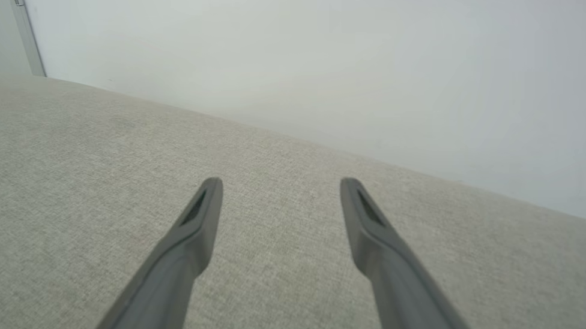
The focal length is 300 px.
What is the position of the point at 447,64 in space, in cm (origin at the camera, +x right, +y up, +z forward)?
(21.2, 13.9, 41.4)

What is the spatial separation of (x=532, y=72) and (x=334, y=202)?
352mm

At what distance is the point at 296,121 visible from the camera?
543 mm

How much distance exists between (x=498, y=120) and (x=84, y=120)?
52.5cm

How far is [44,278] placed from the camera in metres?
0.132

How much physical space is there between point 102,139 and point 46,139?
48mm

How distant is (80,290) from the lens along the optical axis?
0.129 metres

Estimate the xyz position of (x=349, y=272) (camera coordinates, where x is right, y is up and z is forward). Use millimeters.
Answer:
(31, -59, 160)

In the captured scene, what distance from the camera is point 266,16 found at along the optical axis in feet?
1.583

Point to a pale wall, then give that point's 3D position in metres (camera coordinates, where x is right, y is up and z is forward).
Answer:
(314, 47), at (0.033, 0.189, 0.474)

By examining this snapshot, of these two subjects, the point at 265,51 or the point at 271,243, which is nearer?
the point at 271,243

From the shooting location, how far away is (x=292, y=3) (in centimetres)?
45.8

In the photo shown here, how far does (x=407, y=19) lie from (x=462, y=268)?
35.6cm

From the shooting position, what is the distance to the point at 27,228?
0.157 m

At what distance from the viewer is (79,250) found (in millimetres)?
148

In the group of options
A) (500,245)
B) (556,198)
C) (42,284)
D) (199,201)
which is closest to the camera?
(199,201)

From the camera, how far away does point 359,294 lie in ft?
0.486

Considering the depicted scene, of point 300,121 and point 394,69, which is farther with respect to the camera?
point 300,121
